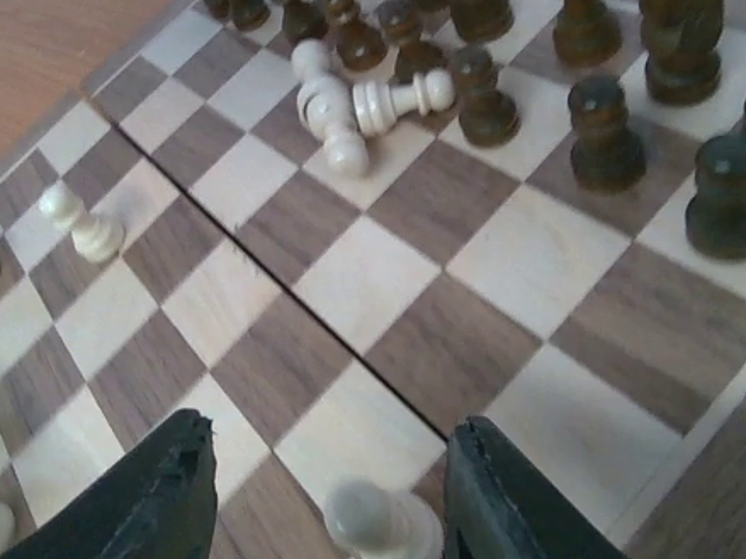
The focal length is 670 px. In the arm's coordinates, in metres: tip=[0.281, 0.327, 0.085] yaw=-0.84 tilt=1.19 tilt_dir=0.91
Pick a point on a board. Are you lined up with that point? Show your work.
Board: at (670, 379)
Going straight down, the gripper lands at: (438, 515)
Error right in the picture ≈ 0.047 m
Error up in the picture ≈ 0.020 m
Picture right, in the arm's axes = (cos(yaw), sin(yaw)) = (cos(-0.84), sin(-0.84)) = (0.667, -0.745)
Picture up, in the arm's axes = (-sin(yaw), cos(yaw)) = (0.745, 0.667)
Move = error right × picture right + error up × picture up = 0.047 × (0.667, -0.745) + 0.020 × (0.745, 0.667) = (0.046, -0.022) m
Target = tip + move = (0.281, 0.327) + (0.046, -0.022) = (0.327, 0.305) m
Length of the move = √(0.046² + (-0.022)²) = 0.051 m
Lined up (within 0.02 m)? 0.051 ≥ 0.02, so no
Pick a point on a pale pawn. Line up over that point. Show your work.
Pale pawn: at (96, 233)
Going straight down, the gripper lands at: (438, 515)
Error right in the picture ≈ -0.100 m
Error up in the picture ≈ 0.092 m
Picture right, in the arm's axes = (cos(yaw), sin(yaw)) = (cos(-0.84), sin(-0.84)) = (0.667, -0.745)
Picture up, in the arm's axes = (-sin(yaw), cos(yaw)) = (0.745, 0.667)
Move = error right × picture right + error up × picture up = -0.100 × (0.667, -0.745) + 0.092 × (0.745, 0.667) = (0.002, 0.136) m
Target = tip + move = (0.281, 0.327) + (0.002, 0.136) = (0.283, 0.463) m
Length of the move = √(0.002² + 0.136²) = 0.136 m
Lined up before the move (within 0.02 m)? 0.136 ≥ 0.02, so no
